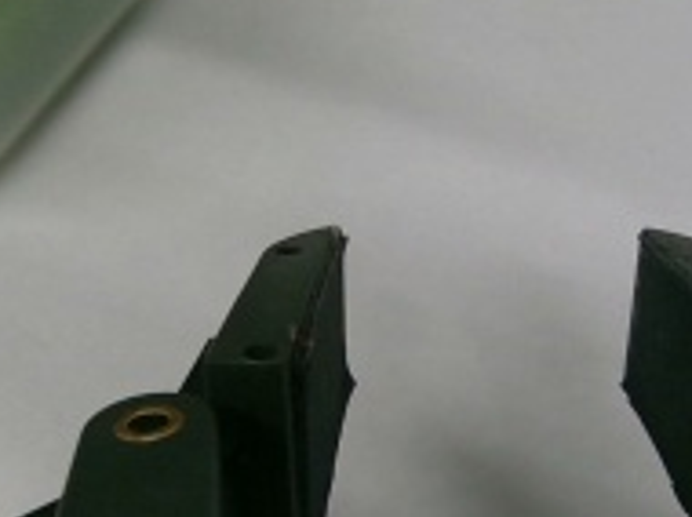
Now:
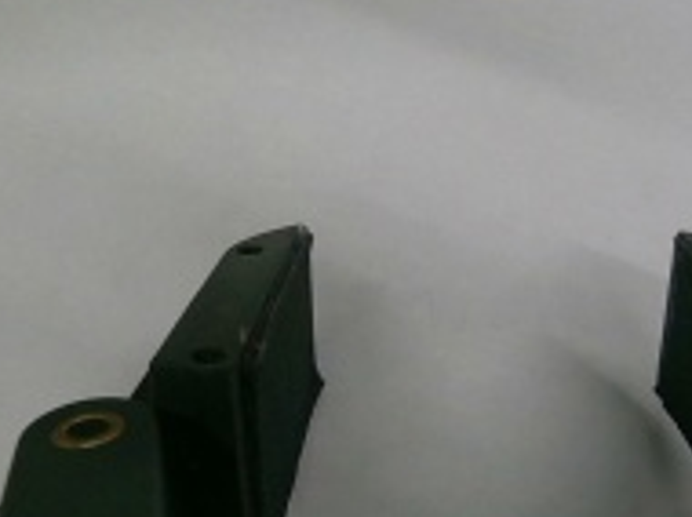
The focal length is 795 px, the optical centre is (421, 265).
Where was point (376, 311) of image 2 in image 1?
[424, 384]
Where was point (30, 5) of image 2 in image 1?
[145, 145]
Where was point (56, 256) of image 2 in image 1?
[175, 353]
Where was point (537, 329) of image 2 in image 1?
[558, 392]
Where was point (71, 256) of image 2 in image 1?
[186, 353]
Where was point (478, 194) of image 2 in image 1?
[508, 277]
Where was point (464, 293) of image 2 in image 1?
[496, 364]
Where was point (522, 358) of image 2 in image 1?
[545, 418]
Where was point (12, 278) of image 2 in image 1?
[144, 373]
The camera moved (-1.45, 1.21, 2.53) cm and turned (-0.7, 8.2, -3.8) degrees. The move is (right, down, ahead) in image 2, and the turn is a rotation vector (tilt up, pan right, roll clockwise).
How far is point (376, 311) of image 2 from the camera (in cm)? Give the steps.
Same point in image 1: (424, 384)
Lens distortion: small
Without the rotation = (424, 384) rotated by (0.7, -8.2, 3.8) degrees = (302, 371)
Disparity in x = 302 - 376 = -74 px
Pixels from centre = 302 - 421 = -119 px
Depth = (focal length · move right - pixels from centre · move ahead) / disparity = (795 · (-1.45) - (-119) · 2.53) / (-74) = (-1152.75 - (-301.07)) / (-74) = -851.68 / (-74) = 11.5 cm
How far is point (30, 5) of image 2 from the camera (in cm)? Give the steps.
Same point in image 1: (145, 145)
Lens distortion: small
Without the rotation = (145, 145) rotated by (0.7, -8.2, 3.8) degrees = (19, 104)
Disparity in y = 104 - 5 = 99 px
Pixels from centre = 104 - 265 = -161 px
Depth = (focal length · move down - pixels from centre · move ahead) / disparity = (795 · 1.21 - (-161) · 2.53) / 99 = (961.95 - (-407.33)) / 99 = 1369.28 / 99 = 13.8 cm
